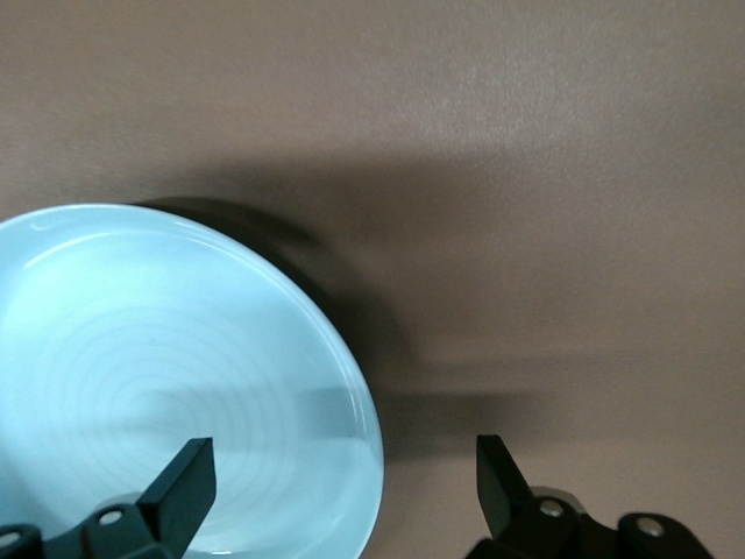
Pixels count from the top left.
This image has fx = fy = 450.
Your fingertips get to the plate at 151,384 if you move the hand 79 millimeters to the left, 16 millimeters up and 19 millimeters forward.
